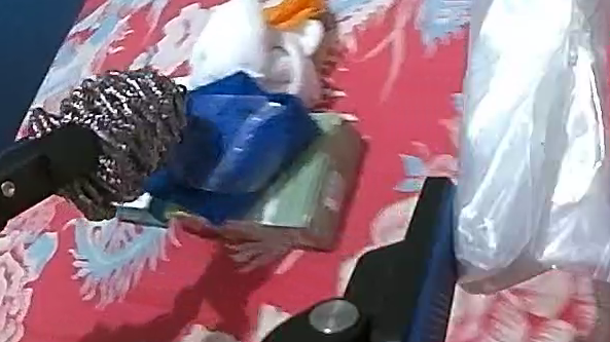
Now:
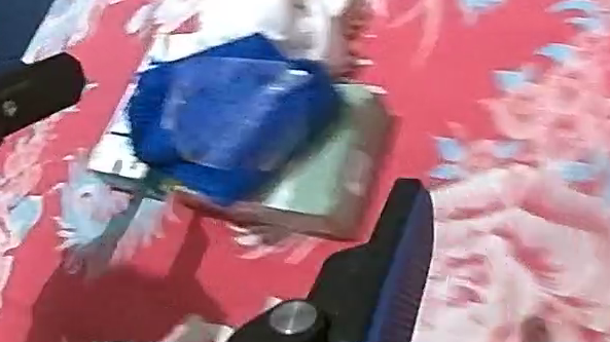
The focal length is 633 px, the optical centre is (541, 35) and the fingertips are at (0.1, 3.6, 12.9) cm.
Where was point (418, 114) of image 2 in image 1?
[385, 136]
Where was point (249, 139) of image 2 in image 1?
[237, 164]
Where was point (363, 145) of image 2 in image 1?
[336, 166]
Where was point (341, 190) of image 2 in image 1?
[317, 206]
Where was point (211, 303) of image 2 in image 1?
[211, 314]
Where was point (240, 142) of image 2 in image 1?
[229, 167]
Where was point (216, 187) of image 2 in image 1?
[211, 209]
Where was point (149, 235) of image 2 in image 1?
[155, 259]
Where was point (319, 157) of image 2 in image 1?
[297, 178]
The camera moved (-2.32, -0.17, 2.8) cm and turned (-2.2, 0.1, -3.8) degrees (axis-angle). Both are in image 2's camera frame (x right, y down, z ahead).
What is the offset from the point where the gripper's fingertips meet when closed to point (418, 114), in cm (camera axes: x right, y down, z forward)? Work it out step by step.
In image 1: (385, 136)
Lens distortion: small
Without the rotation = (385, 136) rotated by (2.2, -0.1, 3.8) degrees = (379, 101)
Parallax in x = 379 − 418 = -39 px
Pixels from centre = 379 − 541 = -162 px
Depth = (focal length × move right − pixels from centre × move ahead) ÷ parallax = (633 × (-2.32) − (-162) × 2.8) ÷ (-39) = (-1468.56 − (-453.6)) ÷ (-39) = -1014.96 ÷ (-39) = 26.0 cm
Right of the camera = (x − centre x) × depth ÷ focal length = (418 − 541) × 26.0 ÷ 633 = -5.1 cm
Down from the camera = (y − centre y) × depth ÷ focal length = (114 − 35) × 26.0 ÷ 633 = 3.2 cm
From the fingertips = (right, down, depth) − fingertips = (-5.1, 3.2, 26.0) − (0.1, 3.6, 12.9) = (-5.2, -0.4, 13.1) cm
Between the fingers? no
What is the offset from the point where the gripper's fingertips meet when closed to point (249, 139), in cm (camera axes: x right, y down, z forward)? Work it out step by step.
In image 1: (237, 164)
Lens distortion: too large to triangulate
Depth by eye ≈ 19.8 cm
Right of the camera ≈ -10.0 cm
Down from the camera ≈ 3.5 cm
From the fingertips = (right, down, depth) − fingertips = (-10.0, 3.5, 19.8) − (0.1, 3.6, 12.9) = (-10.1, -0.1, 6.9) cm
Between the fingers? no
